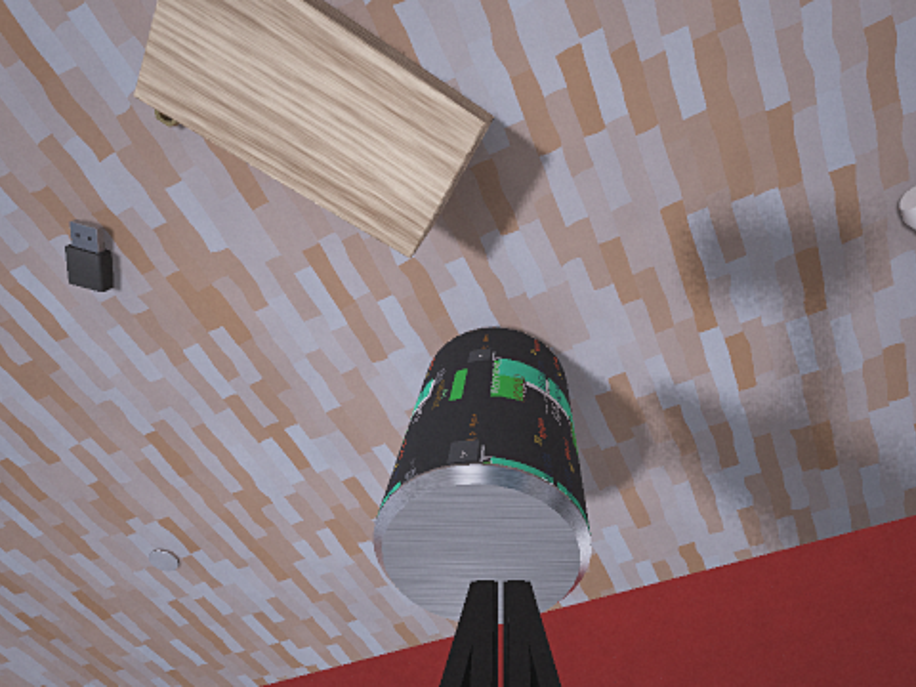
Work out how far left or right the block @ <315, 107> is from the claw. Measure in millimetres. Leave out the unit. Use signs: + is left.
58
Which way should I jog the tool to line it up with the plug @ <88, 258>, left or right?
left
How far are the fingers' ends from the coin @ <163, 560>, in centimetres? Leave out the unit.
34.2
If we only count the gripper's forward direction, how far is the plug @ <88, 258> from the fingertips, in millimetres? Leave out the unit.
163
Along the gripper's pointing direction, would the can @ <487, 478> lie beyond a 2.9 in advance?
no
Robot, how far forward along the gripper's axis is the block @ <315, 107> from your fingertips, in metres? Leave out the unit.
0.109
